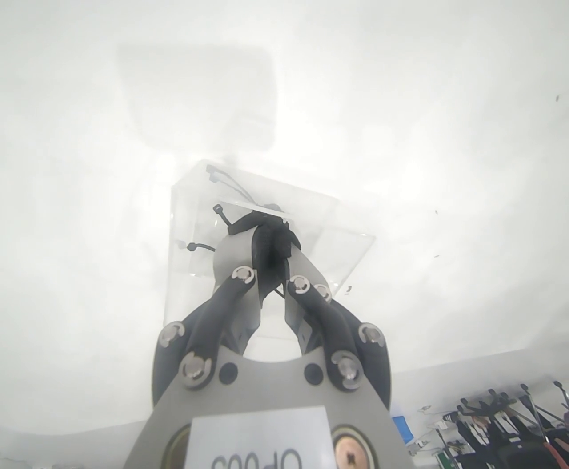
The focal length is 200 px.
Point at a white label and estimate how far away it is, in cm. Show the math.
Position in the image: (289, 439)
Edge pixels: (190, 437), (330, 437)
Span in the image = 330 − 190 = 140 px
True span ≈ 3.4 cm
Depth = focal length × true span / span in the image = 200 × 3.4 / 140 = 4.9 cm
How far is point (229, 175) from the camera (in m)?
0.118
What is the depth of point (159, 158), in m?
0.110
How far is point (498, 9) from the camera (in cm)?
9.0
